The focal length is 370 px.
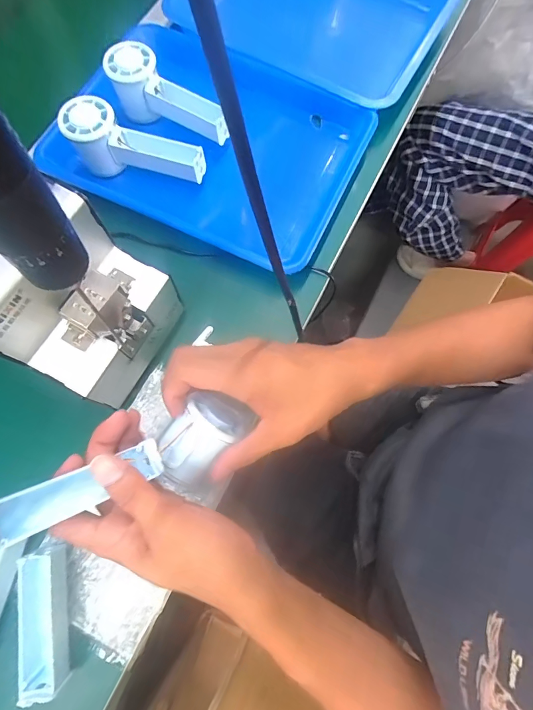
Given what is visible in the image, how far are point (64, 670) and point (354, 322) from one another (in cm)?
104.3

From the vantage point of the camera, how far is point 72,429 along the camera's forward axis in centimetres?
42.4

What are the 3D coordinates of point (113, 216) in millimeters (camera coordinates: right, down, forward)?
(-169, -152, 410)

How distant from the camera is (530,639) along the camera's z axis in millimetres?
185

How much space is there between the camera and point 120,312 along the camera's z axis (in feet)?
0.993

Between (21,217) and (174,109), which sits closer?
(21,217)

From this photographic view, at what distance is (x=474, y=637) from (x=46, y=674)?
0.312 metres

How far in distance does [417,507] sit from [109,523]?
0.850 feet

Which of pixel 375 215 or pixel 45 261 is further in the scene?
pixel 375 215

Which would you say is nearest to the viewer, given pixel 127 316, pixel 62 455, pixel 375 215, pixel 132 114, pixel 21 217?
pixel 21 217

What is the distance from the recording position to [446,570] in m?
0.254

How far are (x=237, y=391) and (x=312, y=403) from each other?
0.180 ft

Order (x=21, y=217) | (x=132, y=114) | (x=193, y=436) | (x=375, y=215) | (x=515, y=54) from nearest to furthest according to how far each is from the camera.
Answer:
(x=21, y=217)
(x=193, y=436)
(x=132, y=114)
(x=515, y=54)
(x=375, y=215)

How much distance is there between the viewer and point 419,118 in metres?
0.797

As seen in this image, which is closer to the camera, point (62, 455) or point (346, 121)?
point (62, 455)

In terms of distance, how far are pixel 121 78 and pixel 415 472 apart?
53.0cm

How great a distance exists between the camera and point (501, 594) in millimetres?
211

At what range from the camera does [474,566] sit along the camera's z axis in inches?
9.33

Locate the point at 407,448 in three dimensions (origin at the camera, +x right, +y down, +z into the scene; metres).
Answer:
(0.167, 0.111, 0.440)

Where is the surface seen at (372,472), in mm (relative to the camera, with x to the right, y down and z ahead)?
(138, 154, 483)

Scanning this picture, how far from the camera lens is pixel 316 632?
10.20 inches

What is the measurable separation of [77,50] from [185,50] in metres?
0.443

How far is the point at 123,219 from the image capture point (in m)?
0.409
